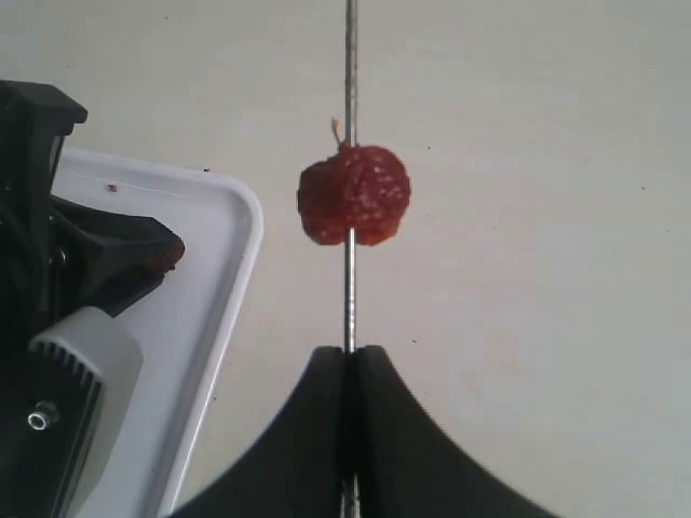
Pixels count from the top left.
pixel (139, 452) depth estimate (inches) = 10.1
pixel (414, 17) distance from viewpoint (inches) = 12.5
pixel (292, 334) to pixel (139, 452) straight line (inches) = 3.6
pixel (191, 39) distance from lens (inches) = 13.5
